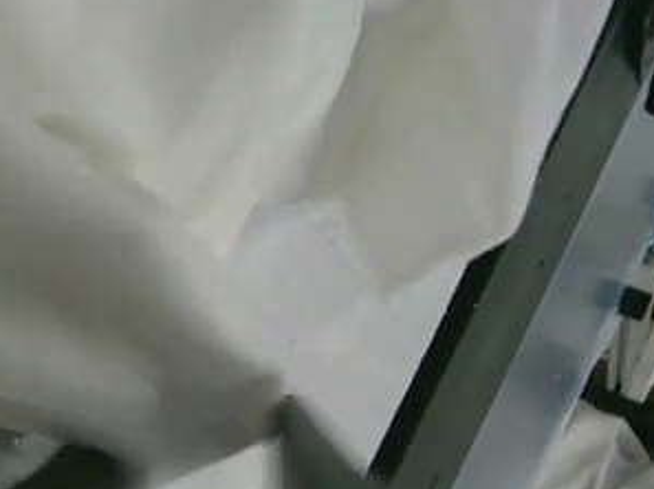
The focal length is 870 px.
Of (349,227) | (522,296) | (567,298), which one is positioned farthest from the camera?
(567,298)

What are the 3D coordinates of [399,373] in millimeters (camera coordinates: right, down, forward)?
(26, 47, 317)

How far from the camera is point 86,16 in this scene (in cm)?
10.1

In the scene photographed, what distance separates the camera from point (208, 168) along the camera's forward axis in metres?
0.127

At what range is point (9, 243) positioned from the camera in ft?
0.301

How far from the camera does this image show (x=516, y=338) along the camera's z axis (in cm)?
46.3

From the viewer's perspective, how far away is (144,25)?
110 millimetres

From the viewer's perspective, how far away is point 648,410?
4.226ft

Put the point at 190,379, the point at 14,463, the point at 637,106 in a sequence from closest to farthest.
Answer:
the point at 190,379 → the point at 14,463 → the point at 637,106

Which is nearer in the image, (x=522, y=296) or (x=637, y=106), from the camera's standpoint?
(x=522, y=296)

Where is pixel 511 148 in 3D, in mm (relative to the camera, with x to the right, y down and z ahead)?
(36, -19, 179)

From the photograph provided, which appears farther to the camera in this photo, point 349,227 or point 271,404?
point 349,227

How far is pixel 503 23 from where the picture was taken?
184mm

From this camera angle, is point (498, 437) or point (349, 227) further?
point (498, 437)

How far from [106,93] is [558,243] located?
39.5cm

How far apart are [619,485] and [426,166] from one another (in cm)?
111.9

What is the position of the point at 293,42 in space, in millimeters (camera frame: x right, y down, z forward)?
(-5, -29, 126)

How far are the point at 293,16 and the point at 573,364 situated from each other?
2.173 ft

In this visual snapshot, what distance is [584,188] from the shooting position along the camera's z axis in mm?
476

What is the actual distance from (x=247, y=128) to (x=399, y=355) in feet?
0.630

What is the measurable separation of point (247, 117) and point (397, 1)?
0.231 ft

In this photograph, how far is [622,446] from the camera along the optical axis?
48.62 inches

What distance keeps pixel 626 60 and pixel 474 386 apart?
176mm
